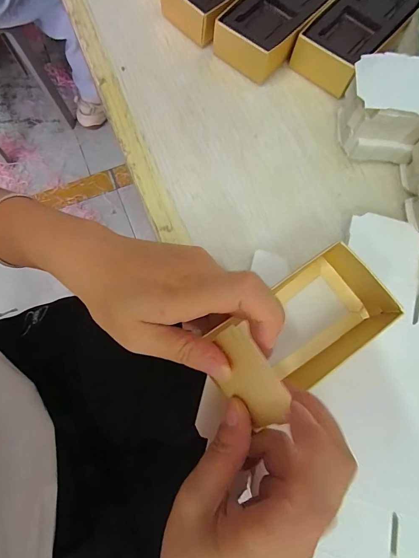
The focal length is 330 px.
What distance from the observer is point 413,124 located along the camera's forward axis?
239 mm

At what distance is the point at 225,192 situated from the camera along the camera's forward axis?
10.38 inches

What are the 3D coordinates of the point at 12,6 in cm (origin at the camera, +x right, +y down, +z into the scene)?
(-39.1, -54.2, 59.0)

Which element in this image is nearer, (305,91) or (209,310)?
(209,310)

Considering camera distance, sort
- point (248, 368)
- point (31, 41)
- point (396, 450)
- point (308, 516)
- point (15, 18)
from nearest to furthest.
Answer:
point (308, 516) < point (248, 368) < point (396, 450) < point (15, 18) < point (31, 41)

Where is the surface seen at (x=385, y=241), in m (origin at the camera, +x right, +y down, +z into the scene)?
(0.123, -0.028, 0.250)

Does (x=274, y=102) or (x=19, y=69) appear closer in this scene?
(x=274, y=102)

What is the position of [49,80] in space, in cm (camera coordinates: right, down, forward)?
(-56.0, -69.7, 107.1)

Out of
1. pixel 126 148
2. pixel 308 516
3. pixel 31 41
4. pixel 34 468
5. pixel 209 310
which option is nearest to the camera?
pixel 308 516

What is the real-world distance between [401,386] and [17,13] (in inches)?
35.56

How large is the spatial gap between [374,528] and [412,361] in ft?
0.33

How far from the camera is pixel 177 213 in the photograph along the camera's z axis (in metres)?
0.25

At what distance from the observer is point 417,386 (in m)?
0.24

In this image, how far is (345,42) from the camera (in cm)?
27.2

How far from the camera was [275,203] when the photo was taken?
26.3 cm

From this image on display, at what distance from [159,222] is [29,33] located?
1267 mm

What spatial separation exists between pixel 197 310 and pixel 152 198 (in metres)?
0.12

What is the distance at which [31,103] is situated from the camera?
3.487 ft

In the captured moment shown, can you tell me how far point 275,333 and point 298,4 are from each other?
287 millimetres

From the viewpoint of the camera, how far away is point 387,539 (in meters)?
0.21

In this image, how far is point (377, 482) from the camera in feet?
0.73

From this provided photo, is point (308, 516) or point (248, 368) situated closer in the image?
point (308, 516)

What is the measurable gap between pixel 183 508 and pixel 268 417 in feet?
0.20
